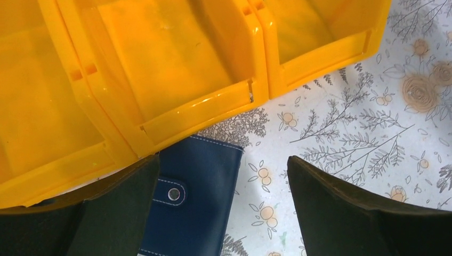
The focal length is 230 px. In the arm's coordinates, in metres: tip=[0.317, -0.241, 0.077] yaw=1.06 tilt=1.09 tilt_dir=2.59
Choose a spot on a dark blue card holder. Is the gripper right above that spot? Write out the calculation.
Dark blue card holder: pixel (200, 162)
Spot straight below the gripper: (219, 164)
Gap right in the picture ≈ -0.017 m
Gap up in the picture ≈ 0.001 m
Picture right, in the arm's axes = (cos(yaw), sin(yaw)) = (cos(1.06), sin(1.06)) = (0.489, 0.872)
Picture up, in the arm's axes = (-sin(yaw), cos(yaw)) = (-0.872, 0.489)
Move = gap right × picture right + gap up × picture up = -0.017 × (0.489, 0.872) + 0.001 × (-0.872, 0.489) = (-0.009, -0.014) m
Target = tip + move = (0.317, -0.241) + (-0.009, -0.014) = (0.308, -0.255) m
Distance to move = √((-0.009)² + (-0.014)²) = 0.017 m
Lined up (within 0.02 m)? 0.017 < 0.02, so yes
